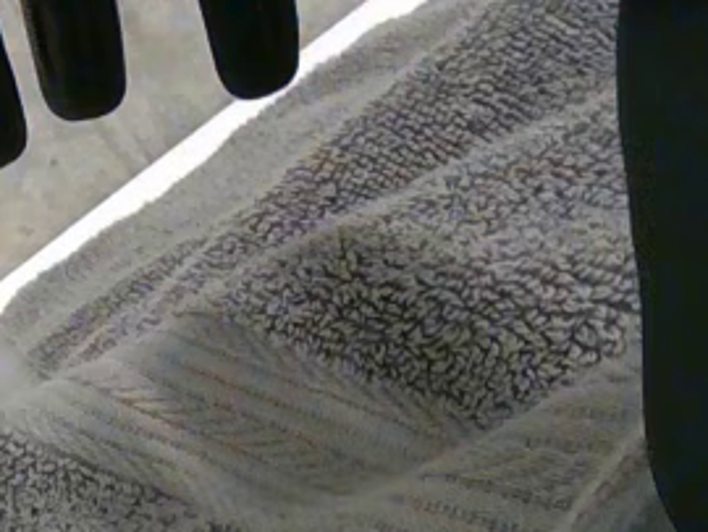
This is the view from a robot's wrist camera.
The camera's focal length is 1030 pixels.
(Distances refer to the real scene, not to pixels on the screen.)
- est. distance pixel x=386, y=378 to pixel x=326, y=27: 59.5 cm
- pixel x=216, y=357 range from camera: 18.2 cm
- pixel x=326, y=27/pixel x=386, y=378 closer to camera: pixel x=386, y=378
- pixel x=281, y=454 or pixel x=420, y=127 in front: pixel x=281, y=454
- pixel x=507, y=258 depth estimate: 16.0 cm
- pixel x=381, y=218 distance to camera: 18.3 cm
- true distance pixel x=420, y=127 to pixel x=281, y=454: 9.2 cm
- spatial distance pixel x=507, y=258 to pixel x=381, y=218: 3.0 cm
